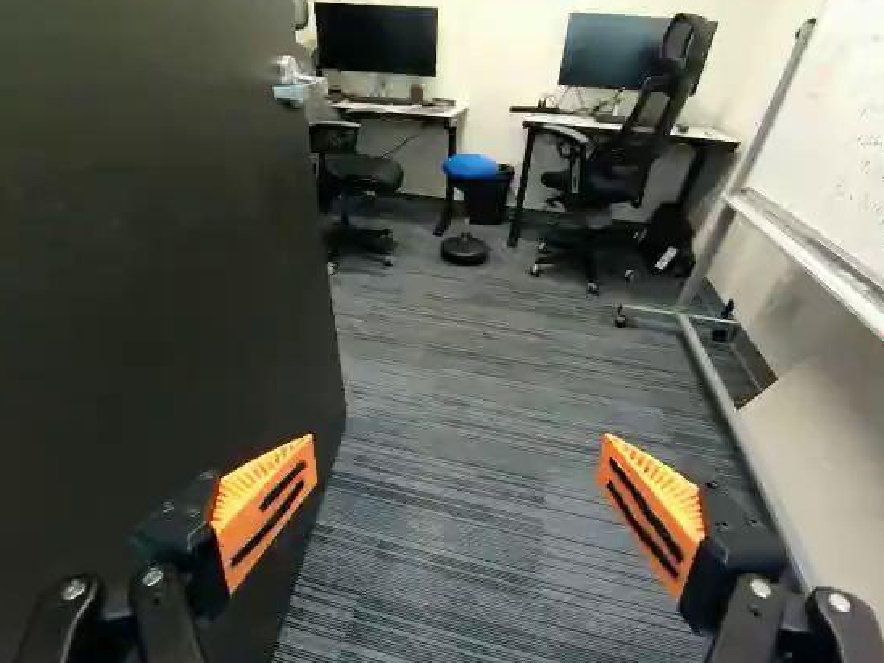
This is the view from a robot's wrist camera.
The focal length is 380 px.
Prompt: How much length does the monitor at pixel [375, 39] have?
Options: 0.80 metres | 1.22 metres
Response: 0.80 metres

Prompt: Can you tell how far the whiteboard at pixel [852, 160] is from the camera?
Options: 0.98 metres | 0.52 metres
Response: 0.98 metres

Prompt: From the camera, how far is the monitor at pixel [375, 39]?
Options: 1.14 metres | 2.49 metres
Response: 2.49 metres

